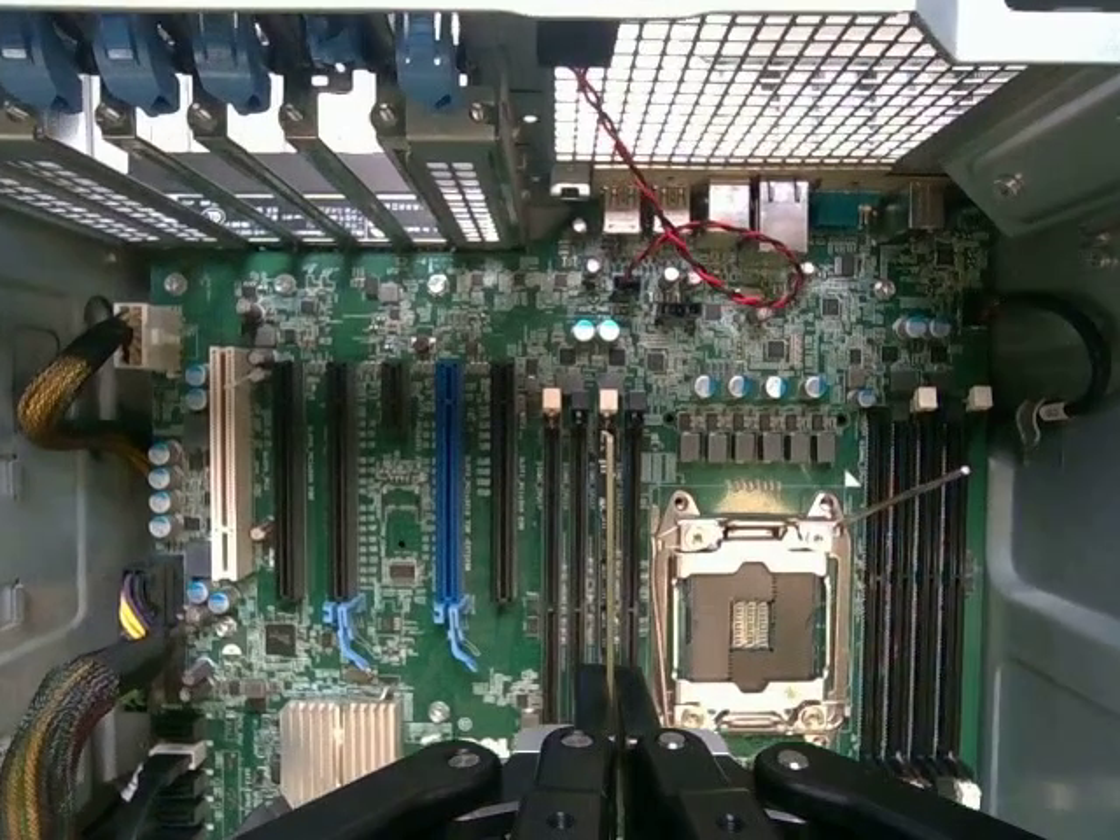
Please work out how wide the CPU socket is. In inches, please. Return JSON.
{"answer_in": 2.8}

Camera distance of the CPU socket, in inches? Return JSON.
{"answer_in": 10.5}

